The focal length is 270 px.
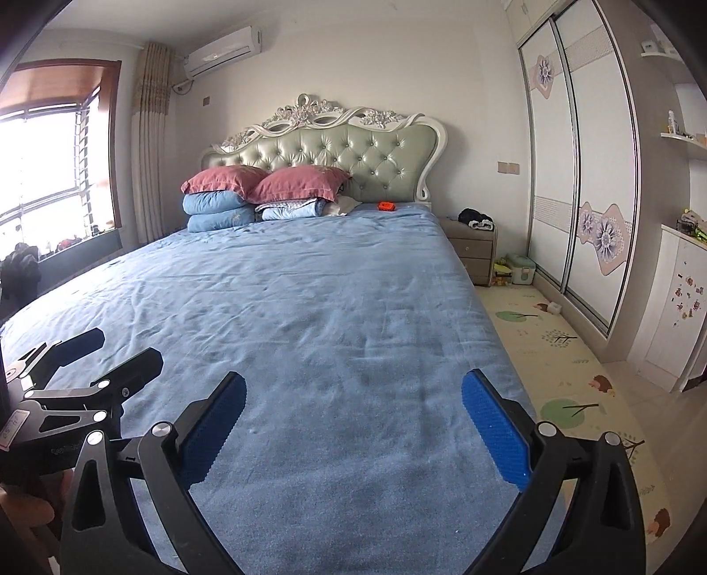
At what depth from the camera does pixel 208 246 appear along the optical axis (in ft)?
3.597

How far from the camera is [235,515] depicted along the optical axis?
5.54 inches

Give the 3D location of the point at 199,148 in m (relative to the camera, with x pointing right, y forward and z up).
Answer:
(-1.480, 2.046, 1.449)

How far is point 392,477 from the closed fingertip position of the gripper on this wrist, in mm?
121

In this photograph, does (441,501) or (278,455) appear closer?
(441,501)

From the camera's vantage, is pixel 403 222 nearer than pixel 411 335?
No

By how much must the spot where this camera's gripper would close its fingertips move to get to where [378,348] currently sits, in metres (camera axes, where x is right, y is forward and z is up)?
(0.034, 0.228, -0.030)

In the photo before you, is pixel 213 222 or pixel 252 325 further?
pixel 213 222

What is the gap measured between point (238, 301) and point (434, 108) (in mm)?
2030

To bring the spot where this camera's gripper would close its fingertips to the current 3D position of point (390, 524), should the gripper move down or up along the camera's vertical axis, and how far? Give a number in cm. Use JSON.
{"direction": "down", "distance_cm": 12.2}

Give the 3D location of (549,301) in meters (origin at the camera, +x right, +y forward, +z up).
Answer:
(1.354, 1.513, -0.023)

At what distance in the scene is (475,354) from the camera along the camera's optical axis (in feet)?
1.091

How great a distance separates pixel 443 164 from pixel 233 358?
2045 mm

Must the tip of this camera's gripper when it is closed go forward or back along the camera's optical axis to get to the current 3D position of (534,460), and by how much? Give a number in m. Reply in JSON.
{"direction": "back", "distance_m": 0.073}

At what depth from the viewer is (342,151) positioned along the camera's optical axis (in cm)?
183.1

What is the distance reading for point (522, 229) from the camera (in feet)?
6.167

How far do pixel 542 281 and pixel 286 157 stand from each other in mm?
2171

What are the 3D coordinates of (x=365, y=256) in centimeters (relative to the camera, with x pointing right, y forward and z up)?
(3.6, 73.7, 11.3)

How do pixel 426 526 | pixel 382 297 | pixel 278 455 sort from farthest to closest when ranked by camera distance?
pixel 382 297, pixel 278 455, pixel 426 526

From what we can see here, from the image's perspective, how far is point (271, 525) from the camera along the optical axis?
13.7 centimetres

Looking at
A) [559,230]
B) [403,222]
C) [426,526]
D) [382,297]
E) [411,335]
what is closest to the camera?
[426,526]

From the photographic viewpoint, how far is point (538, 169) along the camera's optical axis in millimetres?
1559

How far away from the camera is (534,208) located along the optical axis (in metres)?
1.730

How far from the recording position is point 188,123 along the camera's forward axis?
1.955 m

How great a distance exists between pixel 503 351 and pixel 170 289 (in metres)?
0.777

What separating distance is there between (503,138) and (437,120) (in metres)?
0.544

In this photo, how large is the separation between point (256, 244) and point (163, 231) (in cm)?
172.0
